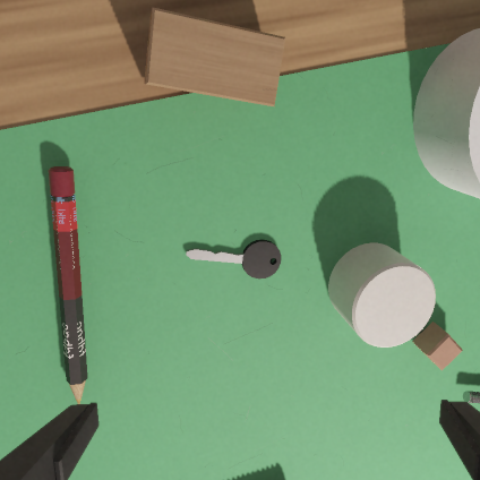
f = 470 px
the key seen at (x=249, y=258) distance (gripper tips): 14.4 centimetres
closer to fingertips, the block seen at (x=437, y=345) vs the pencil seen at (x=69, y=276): the pencil
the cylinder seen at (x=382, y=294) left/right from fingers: right by 5.9 centimetres
